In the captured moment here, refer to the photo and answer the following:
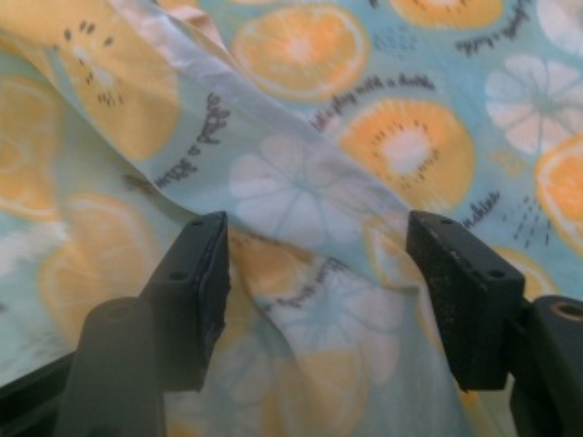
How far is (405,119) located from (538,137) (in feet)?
0.184

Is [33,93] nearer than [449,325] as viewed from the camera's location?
No

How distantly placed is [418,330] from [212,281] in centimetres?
4.9

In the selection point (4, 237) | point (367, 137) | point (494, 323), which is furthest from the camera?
point (367, 137)

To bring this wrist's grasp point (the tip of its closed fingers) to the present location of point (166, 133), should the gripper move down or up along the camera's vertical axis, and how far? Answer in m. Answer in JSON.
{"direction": "up", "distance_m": 0.032}

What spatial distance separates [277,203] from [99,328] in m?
0.059

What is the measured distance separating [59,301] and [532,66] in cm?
18.6

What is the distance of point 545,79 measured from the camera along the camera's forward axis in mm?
158

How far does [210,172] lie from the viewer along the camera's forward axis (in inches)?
4.60

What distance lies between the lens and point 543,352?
64 mm

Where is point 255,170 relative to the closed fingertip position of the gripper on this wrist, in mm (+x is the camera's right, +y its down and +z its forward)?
(-17, -21, 5)

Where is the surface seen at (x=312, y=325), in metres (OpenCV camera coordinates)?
(0.005, 0.025, 0.094)

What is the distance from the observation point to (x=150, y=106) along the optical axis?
0.118 meters

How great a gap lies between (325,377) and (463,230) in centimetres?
4.6

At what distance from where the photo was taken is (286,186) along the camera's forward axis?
0.377ft

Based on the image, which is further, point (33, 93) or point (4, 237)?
point (33, 93)

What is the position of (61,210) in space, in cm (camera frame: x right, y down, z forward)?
(-6.9, -0.2, 11.7)

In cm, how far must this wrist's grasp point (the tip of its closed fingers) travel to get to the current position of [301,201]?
1.2

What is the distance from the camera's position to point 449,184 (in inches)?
5.07

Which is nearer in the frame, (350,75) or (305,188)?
(305,188)

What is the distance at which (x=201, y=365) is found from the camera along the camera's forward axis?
76mm

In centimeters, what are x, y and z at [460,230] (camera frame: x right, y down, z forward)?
(3.8, 0.3, 9.0)

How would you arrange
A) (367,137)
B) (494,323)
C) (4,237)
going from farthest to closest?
(367,137) > (4,237) > (494,323)

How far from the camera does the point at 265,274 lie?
0.104 meters

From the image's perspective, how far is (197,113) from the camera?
4.54 inches

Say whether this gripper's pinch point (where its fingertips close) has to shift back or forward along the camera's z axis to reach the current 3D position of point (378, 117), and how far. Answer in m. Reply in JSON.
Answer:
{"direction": "forward", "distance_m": 0.028}
